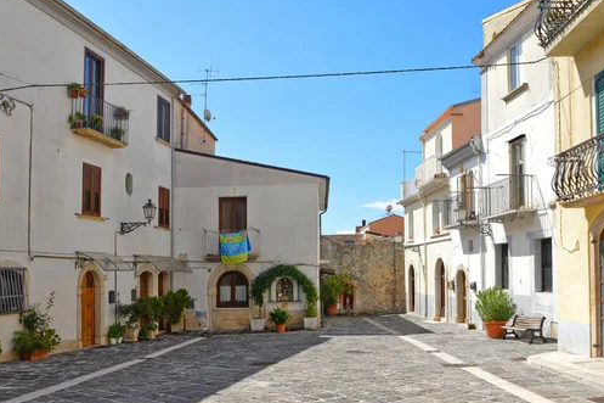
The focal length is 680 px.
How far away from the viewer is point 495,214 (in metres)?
18.2

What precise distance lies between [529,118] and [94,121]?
11.1 metres

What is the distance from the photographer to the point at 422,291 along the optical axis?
28934 mm

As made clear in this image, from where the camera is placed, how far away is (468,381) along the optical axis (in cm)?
1042

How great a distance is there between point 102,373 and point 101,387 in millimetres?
1829

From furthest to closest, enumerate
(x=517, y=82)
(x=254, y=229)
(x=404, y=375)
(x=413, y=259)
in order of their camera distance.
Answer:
(x=413, y=259)
(x=254, y=229)
(x=517, y=82)
(x=404, y=375)

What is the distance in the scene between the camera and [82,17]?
54.6 ft

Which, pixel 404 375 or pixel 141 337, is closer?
pixel 404 375

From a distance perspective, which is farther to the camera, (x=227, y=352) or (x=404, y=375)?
(x=227, y=352)

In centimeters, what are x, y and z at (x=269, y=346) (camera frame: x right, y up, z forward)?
(-83, -364, 1693)

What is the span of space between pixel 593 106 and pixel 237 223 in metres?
13.5

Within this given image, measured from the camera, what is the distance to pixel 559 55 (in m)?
12.6

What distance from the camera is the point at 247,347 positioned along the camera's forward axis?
16708mm

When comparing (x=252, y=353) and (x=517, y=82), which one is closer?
(x=252, y=353)

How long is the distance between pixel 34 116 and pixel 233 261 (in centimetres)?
894

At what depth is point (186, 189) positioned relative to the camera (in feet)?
76.1

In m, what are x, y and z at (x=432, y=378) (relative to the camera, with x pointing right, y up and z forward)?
(2.11, -2.86, 10.88)

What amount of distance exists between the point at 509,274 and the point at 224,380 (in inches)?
409

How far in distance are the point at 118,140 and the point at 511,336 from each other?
1155cm

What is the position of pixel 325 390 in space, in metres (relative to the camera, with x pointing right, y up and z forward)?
(0.33, -2.72, 9.69)

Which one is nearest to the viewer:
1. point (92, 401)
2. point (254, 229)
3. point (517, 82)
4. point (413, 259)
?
point (92, 401)

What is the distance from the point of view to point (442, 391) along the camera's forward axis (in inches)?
376

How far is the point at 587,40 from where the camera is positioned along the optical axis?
39.2ft
